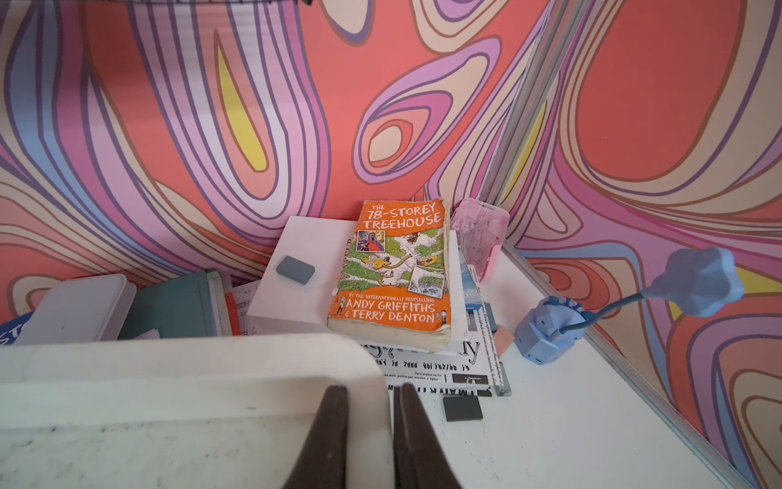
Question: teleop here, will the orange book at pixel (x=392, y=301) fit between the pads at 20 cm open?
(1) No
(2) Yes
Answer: (2) Yes

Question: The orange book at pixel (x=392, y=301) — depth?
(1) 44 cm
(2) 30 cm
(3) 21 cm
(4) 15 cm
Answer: (2) 30 cm

